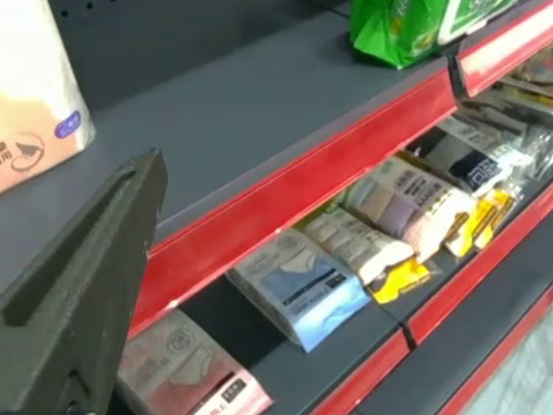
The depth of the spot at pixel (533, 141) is 876 mm.
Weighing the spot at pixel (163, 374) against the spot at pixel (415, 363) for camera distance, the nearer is the spot at pixel (163, 374).
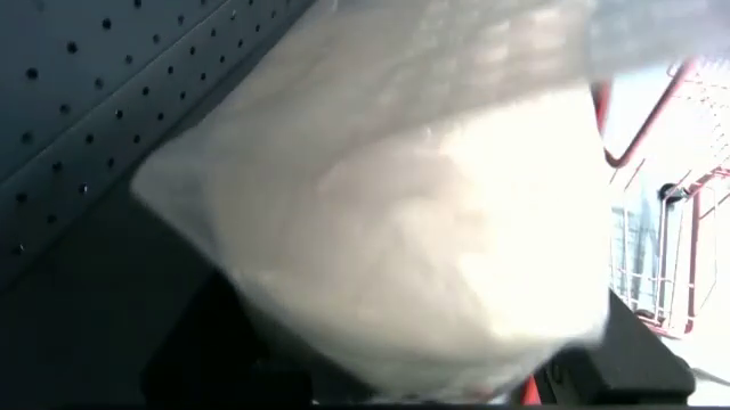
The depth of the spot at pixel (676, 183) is 1383 mm.
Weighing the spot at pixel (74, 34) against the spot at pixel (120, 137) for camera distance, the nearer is the spot at pixel (74, 34).
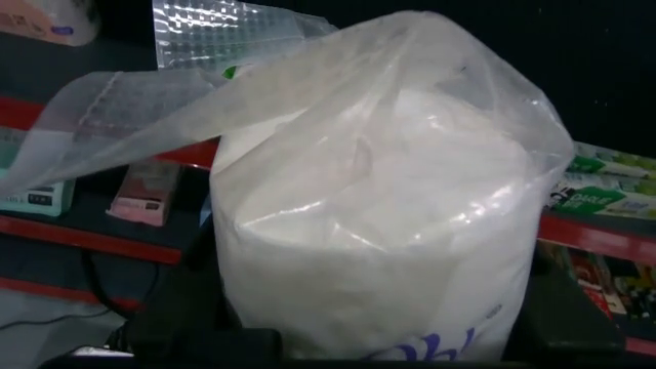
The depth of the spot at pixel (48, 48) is 426 mm.
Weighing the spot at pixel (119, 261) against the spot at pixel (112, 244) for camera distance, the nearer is the spot at pixel (112, 244).
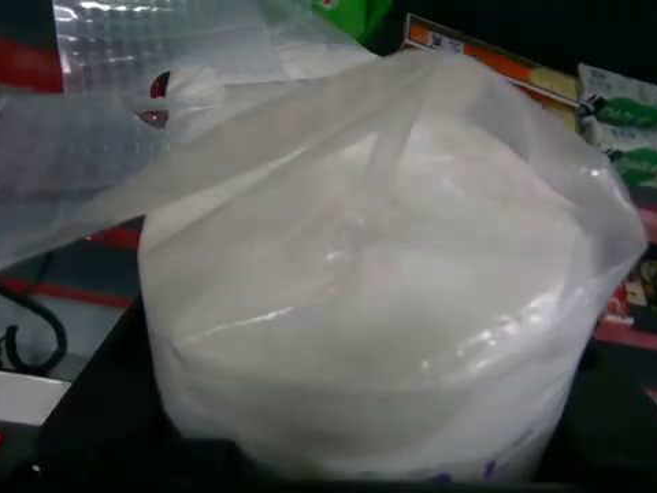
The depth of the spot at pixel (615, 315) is 890 mm.
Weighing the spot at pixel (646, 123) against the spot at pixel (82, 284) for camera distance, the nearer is the spot at pixel (646, 123).
